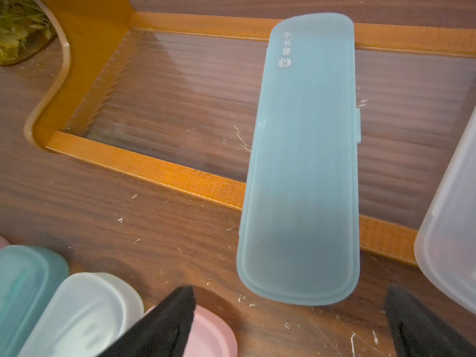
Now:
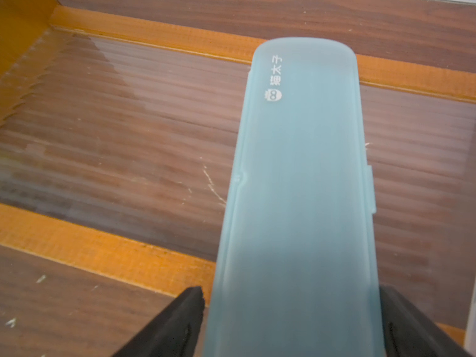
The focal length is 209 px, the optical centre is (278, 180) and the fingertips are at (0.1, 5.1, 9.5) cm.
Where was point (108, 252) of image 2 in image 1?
[174, 174]
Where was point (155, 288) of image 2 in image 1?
[202, 195]
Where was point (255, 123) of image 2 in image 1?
[272, 85]
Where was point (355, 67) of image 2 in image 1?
[352, 33]
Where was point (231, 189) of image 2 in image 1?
[255, 131]
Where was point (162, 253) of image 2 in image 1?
[206, 175]
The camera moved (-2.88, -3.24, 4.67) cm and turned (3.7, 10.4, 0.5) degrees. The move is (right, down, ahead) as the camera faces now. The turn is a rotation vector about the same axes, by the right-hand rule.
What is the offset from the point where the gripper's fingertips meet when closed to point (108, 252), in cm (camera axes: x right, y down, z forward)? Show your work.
Same point in image 1: (174, 174)
Lens distortion: small
Without the rotation = (174, 174) rotated by (-3.7, -10.4, -0.5) degrees = (121, 189)
Shift in y = 189 - 252 = -63 px
Pixels from centre = 189 - 180 = 9 px
Depth = (focal length · move down - pixels from centre · move ahead) / shift = (209 · (-3.24) - 9 · 4.67) / (-63) = (-677.16 - 42.03) / (-63) = -719.19 / (-63) = 11.4 cm
Right of the camera ≈ -9.4 cm
Down from the camera ≈ 3.7 cm
Offset = (right, down, depth) - fingertips = (-9.4, 3.7, 11.4) - (0.1, 5.1, 9.5) = (-9.5, -1.4, 1.9) cm
Between the fingers? no
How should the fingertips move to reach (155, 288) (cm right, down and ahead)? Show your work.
Same point in image 1: (202, 195)
Lens distortion: small, but non-square pixels can throw off triangulation
Estimated depth ≈ 11.5 cm
Right of the camera ≈ -6.8 cm
Down from the camera ≈ 5.6 cm
Offset = (right, down, depth) - fingertips = (-6.8, 5.6, 11.5) - (0.1, 5.1, 9.5) = (-6.9, 0.5, 2.0) cm
Between the fingers? no
